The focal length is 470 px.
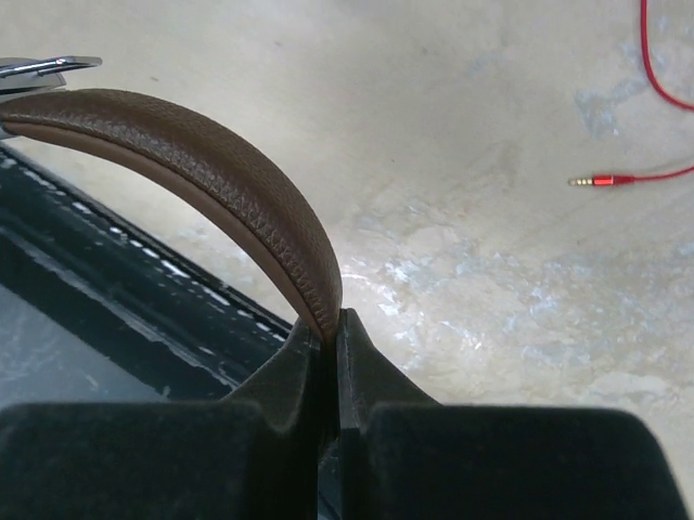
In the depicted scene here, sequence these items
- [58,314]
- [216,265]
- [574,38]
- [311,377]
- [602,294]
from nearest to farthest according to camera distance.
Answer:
[311,377], [574,38], [602,294], [216,265], [58,314]

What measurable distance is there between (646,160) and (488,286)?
131 millimetres

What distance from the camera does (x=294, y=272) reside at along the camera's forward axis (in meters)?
0.11

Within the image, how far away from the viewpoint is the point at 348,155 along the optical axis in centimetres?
34.4

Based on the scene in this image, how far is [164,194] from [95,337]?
0.480 feet

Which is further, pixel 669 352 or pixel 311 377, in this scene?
pixel 669 352

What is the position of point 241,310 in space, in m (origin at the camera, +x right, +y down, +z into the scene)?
(-0.087, 0.042, 0.385)

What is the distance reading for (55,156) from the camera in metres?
0.38

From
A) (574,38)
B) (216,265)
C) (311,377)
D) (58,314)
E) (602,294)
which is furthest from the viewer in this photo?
(58,314)

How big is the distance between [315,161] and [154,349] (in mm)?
213

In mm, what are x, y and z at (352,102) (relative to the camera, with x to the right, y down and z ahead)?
(4, -111, 335)

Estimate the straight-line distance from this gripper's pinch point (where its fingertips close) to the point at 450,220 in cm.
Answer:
21.4

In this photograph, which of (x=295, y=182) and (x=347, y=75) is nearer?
(x=347, y=75)

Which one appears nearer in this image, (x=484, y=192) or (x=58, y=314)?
(x=484, y=192)

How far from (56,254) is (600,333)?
1.450 ft

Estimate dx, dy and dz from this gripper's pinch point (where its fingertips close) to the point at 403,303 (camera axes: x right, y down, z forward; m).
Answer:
(0.049, 0.016, 0.213)

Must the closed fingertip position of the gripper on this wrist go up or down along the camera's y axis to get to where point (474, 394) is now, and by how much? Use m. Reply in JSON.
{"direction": "down", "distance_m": 0.088}

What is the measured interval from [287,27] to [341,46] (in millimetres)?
40

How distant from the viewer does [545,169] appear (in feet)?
1.06

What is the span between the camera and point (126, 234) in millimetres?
387

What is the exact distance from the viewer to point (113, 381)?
16.42 inches

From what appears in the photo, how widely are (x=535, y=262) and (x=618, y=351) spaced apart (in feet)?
0.30

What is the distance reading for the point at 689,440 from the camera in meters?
0.35

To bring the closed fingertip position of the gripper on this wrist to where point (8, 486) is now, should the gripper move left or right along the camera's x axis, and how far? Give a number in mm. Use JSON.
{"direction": "left", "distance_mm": 17}

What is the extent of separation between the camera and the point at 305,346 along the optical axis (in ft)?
0.35

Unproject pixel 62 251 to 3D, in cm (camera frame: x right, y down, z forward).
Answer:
(-24.6, -0.7, 39.8)

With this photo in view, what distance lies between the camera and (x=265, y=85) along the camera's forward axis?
1.123 ft
